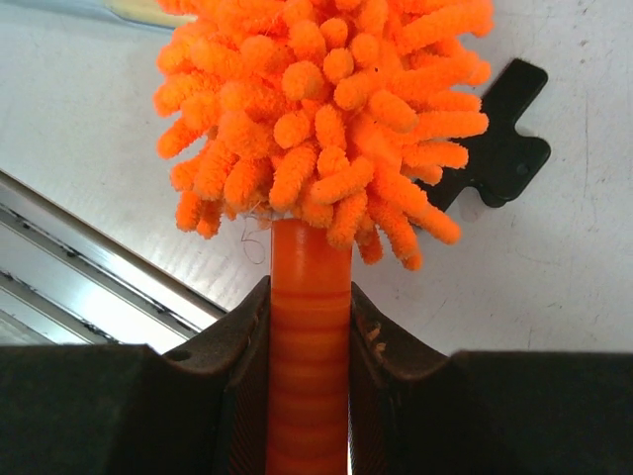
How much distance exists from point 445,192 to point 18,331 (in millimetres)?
238

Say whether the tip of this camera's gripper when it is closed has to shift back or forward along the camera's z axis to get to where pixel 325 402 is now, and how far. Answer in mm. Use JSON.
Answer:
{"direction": "back", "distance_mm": 37}

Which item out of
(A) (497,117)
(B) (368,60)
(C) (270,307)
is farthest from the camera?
(A) (497,117)

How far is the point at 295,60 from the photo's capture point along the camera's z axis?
94 millimetres

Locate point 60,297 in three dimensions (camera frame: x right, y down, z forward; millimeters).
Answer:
(-138, 30, 210)

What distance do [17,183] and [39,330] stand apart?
80mm

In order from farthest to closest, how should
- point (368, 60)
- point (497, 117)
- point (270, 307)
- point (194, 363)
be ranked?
point (497, 117) → point (270, 307) → point (368, 60) → point (194, 363)

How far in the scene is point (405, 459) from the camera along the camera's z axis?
0.06m

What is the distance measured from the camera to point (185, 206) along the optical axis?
0.10 metres

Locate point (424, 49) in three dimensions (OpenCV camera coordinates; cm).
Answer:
(3.0, -5.3, 10.7)

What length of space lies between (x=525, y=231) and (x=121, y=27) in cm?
23.9

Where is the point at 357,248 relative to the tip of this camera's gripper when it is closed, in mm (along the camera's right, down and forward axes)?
(24, -14, 57)

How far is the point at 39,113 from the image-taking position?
0.21 metres

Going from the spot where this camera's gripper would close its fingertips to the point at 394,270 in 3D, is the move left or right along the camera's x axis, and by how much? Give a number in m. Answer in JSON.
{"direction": "right", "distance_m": 0.043}

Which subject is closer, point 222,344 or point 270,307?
point 222,344

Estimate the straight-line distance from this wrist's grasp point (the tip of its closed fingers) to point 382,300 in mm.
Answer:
72

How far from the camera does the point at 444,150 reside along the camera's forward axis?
0.11m

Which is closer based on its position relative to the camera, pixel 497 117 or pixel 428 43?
pixel 428 43

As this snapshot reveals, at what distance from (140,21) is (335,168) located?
165 mm

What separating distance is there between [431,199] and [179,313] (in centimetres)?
14.6

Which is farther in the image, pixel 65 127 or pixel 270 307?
pixel 65 127

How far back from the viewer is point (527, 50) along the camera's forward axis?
0.20 meters

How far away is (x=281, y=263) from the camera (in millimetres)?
114

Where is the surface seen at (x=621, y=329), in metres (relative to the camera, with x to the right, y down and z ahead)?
(0.166, 0.047, 0.210)

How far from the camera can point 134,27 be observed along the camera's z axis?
7.98 inches

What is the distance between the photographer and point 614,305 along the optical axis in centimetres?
20.9

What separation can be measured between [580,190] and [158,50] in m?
0.23
